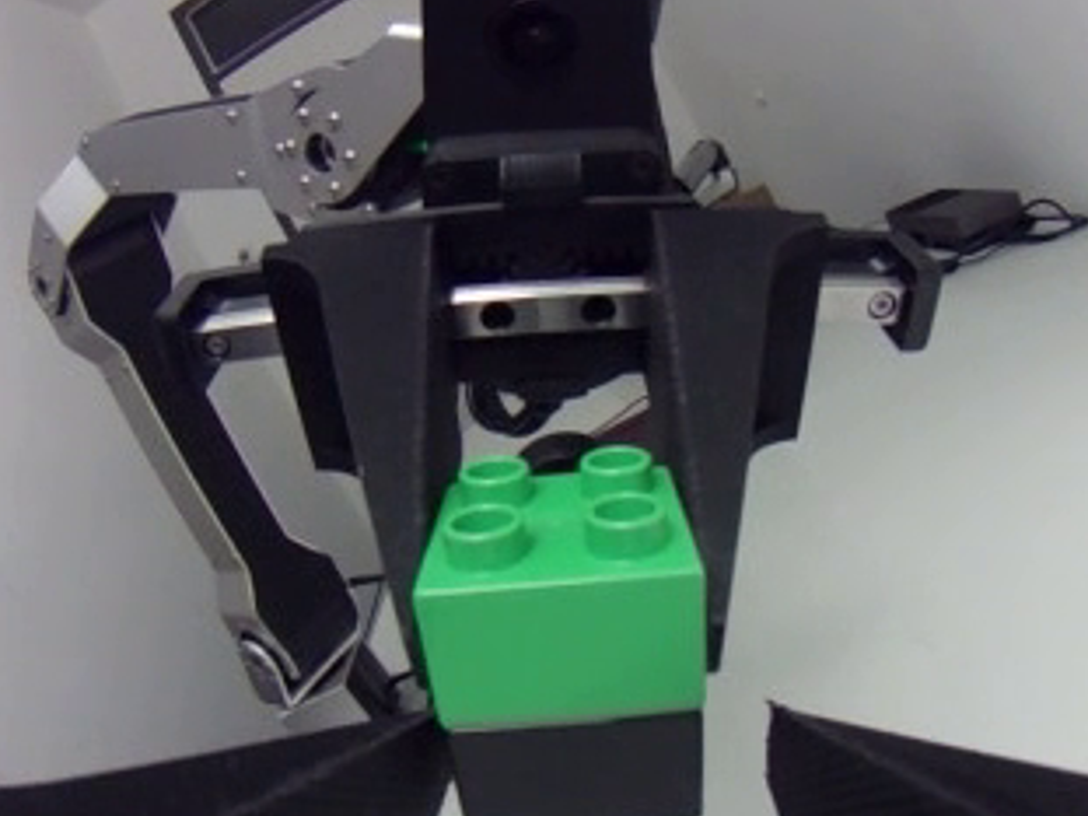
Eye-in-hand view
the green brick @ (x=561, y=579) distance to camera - 0.08 meters
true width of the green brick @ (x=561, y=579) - 0.03 meters
